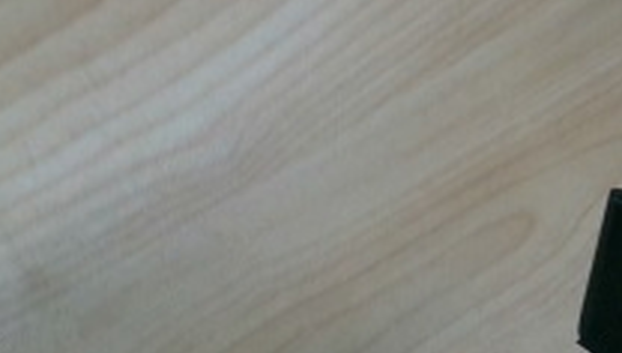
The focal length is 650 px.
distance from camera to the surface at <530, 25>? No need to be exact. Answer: Looks like 21 centimetres.
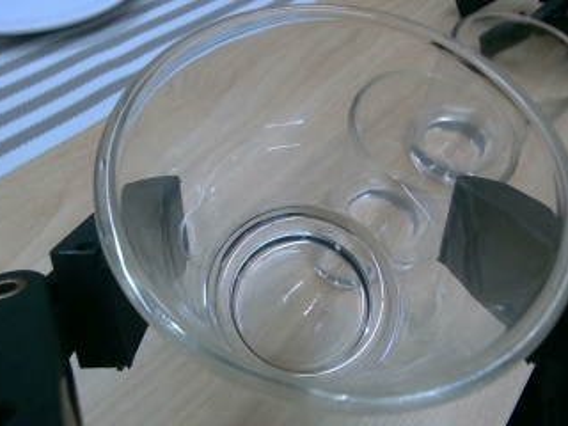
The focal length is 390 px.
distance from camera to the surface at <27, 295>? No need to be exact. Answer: Looks like 7 centimetres.
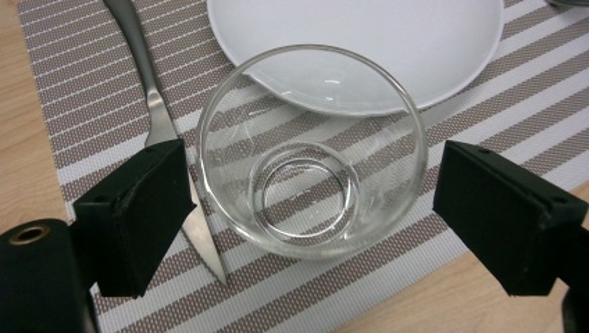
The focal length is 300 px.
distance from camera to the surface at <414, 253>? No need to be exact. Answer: Looks like 16 centimetres.
